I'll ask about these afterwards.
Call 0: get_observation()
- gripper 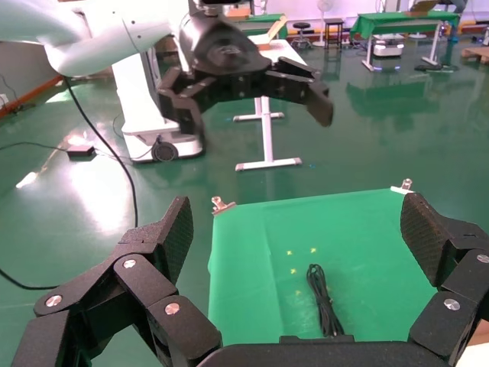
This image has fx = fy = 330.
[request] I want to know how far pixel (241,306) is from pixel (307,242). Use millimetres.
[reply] 213
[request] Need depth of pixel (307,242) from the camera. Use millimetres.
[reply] 728
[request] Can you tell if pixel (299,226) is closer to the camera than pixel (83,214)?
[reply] yes
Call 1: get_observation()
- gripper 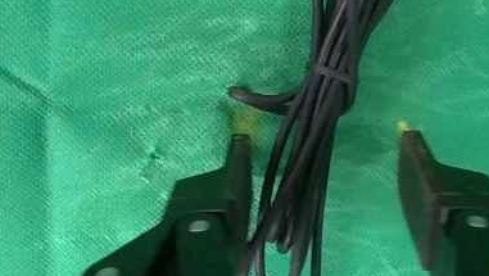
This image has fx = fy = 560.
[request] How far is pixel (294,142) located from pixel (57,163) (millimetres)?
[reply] 65
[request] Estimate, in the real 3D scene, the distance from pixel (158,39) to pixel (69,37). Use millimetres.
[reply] 22
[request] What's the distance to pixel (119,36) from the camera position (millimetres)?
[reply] 147
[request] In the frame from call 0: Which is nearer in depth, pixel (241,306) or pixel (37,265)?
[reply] pixel (241,306)
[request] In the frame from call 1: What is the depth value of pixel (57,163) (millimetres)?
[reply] 157
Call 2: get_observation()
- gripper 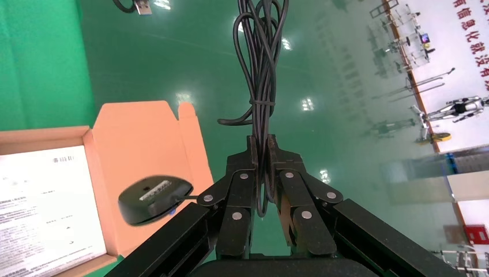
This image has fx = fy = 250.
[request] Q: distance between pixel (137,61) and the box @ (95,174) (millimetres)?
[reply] 286
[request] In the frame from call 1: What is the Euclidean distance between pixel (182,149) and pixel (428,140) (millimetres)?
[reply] 69
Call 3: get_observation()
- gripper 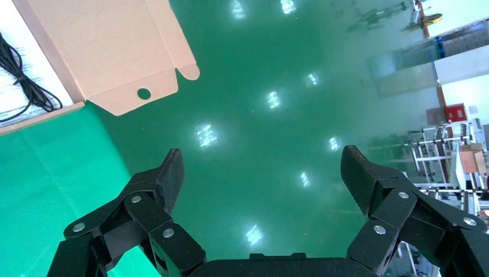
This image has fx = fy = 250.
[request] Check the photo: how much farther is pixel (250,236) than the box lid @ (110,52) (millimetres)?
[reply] 176
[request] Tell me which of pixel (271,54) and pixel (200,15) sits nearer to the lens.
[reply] pixel (200,15)
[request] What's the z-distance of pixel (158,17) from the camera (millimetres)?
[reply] 499
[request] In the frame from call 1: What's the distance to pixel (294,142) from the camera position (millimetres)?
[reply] 149
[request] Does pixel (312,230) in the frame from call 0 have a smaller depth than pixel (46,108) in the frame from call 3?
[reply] no
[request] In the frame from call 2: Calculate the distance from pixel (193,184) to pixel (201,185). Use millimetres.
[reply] 21
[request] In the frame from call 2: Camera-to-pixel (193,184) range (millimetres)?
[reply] 566
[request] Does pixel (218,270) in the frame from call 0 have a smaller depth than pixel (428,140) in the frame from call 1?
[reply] no
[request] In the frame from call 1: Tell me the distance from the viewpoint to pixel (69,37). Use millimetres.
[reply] 147
